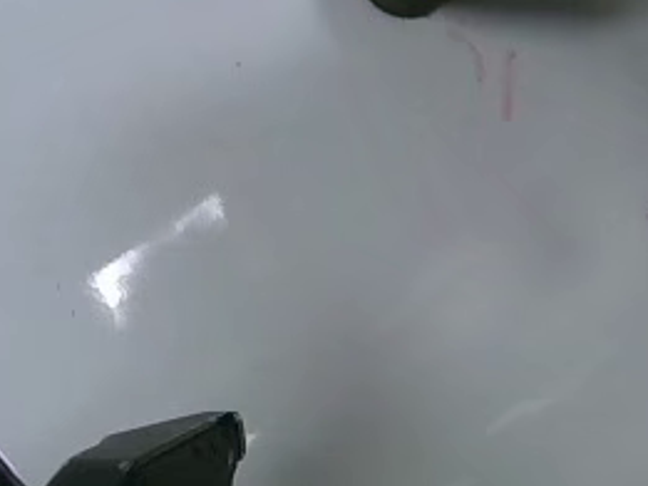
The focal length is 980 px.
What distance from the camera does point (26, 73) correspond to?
0.554 ft

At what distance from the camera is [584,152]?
0.199m

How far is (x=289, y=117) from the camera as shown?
0.598 ft

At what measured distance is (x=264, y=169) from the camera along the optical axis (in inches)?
6.96

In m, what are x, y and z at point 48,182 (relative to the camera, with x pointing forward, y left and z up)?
(0.163, 0.042, 0.009)

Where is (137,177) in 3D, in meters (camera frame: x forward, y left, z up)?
(0.169, 0.030, 0.010)

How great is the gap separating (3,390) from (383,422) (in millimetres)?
59

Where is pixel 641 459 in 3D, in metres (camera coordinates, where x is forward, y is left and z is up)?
(0.179, -0.061, -0.042)

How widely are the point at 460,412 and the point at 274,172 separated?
0.053 meters

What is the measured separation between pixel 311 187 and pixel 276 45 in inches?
1.08

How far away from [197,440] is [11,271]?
0.072 metres

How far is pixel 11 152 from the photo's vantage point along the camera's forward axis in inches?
6.43

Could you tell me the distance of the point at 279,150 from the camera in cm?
17.9

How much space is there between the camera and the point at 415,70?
194 millimetres

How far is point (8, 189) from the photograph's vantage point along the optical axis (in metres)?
0.161

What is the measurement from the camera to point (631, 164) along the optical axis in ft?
0.660

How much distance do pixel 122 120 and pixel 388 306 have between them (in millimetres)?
54

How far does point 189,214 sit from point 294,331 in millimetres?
26
